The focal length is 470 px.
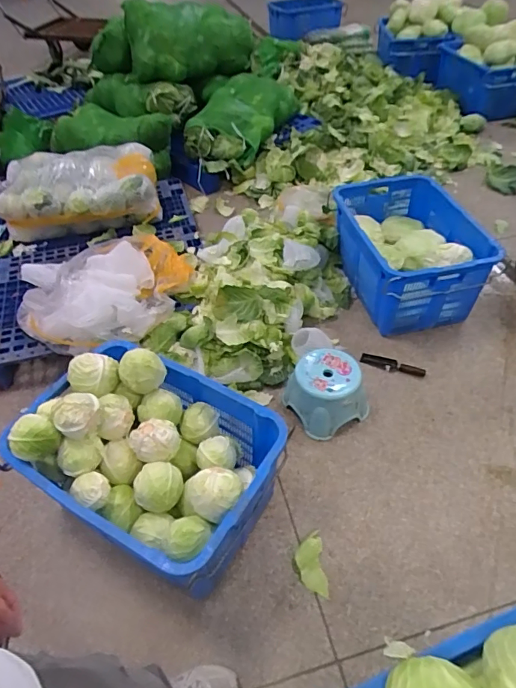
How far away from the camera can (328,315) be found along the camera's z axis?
2.007m

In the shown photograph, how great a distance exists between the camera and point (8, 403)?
174.6 cm

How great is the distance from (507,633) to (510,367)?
1.273 meters

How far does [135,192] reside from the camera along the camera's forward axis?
214.6 cm

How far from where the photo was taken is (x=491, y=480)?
58.57 inches

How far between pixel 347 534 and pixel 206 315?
916 millimetres

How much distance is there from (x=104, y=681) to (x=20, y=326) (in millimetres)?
1493

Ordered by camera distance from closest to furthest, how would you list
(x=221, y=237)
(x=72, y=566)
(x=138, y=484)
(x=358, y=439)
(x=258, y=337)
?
1. (x=138, y=484)
2. (x=72, y=566)
3. (x=358, y=439)
4. (x=258, y=337)
5. (x=221, y=237)

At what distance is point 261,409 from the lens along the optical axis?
1.280 m

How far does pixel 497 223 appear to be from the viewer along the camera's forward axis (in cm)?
245.4

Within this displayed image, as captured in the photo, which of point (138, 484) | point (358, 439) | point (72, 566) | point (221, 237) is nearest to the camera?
point (138, 484)

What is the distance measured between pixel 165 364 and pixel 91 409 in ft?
0.945

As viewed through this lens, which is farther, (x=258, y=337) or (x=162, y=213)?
(x=162, y=213)

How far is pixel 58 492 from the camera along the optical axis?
1.145 m

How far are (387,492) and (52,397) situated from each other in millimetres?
1050

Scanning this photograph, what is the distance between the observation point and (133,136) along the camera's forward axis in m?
2.570

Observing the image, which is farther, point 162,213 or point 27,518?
point 162,213

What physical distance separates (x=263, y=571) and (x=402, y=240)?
1.424 m

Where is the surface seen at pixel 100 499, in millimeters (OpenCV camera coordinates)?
(-405, 399, 1211)

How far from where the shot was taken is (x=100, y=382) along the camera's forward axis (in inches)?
51.71

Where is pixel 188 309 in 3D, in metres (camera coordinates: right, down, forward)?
(-0.273, -0.136, 1.852)

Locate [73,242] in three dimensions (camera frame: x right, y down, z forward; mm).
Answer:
(-873, -483, 2235)

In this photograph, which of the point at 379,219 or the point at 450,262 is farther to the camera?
the point at 379,219
